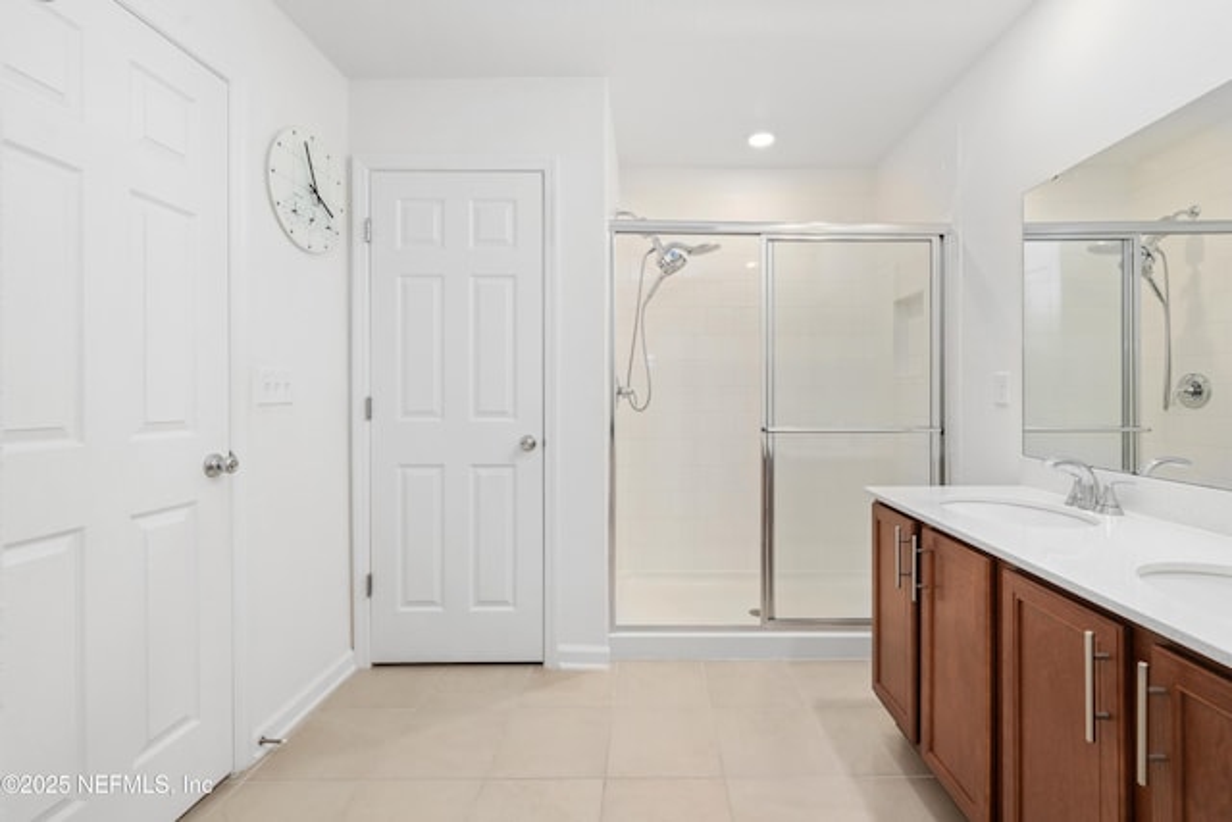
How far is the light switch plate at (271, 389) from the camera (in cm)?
214.3
